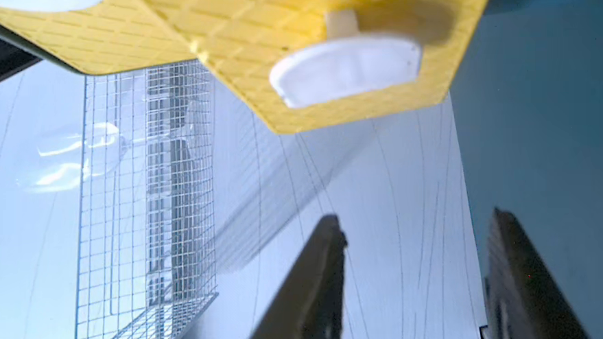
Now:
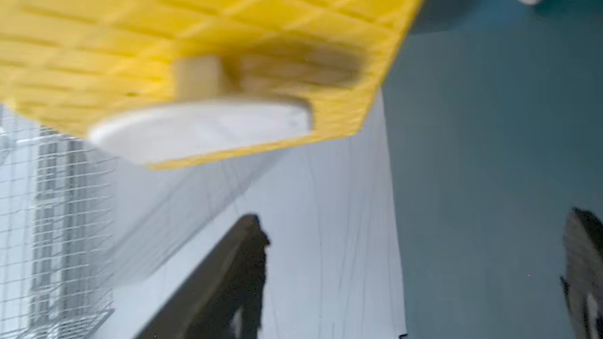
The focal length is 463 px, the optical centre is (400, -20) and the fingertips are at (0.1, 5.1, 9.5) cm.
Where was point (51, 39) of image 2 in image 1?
out of view
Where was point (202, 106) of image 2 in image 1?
[352, 41]
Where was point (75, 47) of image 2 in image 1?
[265, 0]
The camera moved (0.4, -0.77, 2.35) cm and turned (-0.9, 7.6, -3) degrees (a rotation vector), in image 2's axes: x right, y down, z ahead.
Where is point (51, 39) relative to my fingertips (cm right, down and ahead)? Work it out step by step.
Match in image 1: out of view, so can't triangulate
Depth ≈ 9.2 cm
Right of the camera = (x − centre x) × depth ÷ focal length = (51 − 400) × 9.2 ÷ 463 = -6.9 cm
Down from the camera = (y − centre y) × depth ÷ focal length = (39 − (-20)) × 9.2 ÷ 463 = 1.2 cm
From the fingertips = (right, down, depth) − fingertips = (-6.9, 1.2, 9.2) − (0.1, 5.1, 9.5) = (-7.0, -3.9, -0.3) cm
Between the fingers? no
